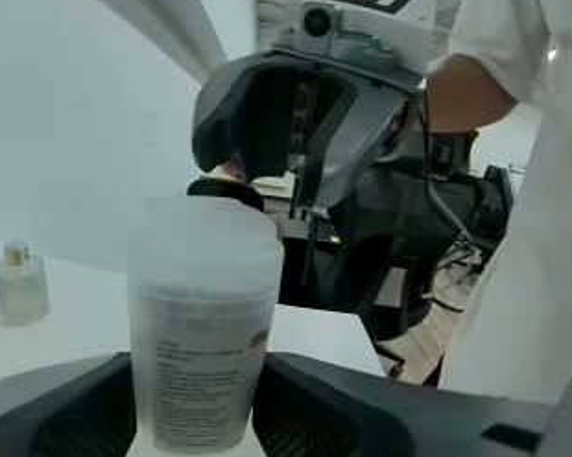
Q1. Determine whether the container @ (x=202, y=330) is positioned at a distance of less than 3 centimetres from the camera.
A1. no

Q2. Find the distance between the spot at (x=264, y=306) and the camera. No need to be exact. Write numbers in words.
A2. seven centimetres

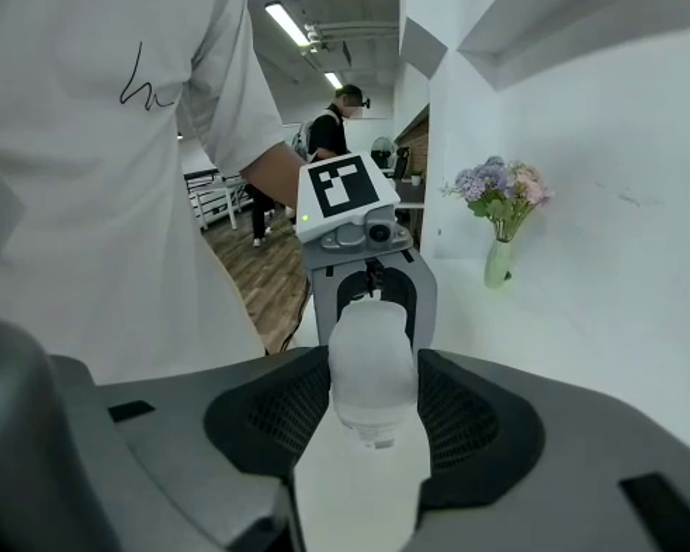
Q3. Determine whether the lid @ (x=373, y=365) is positioned at a distance of less than 5 centimetres from the camera.
A3. no

Q4. Find the distance between the spot at (x=353, y=238) and the camera. No need to be exact. Write numbers in words.
A4. eighteen centimetres

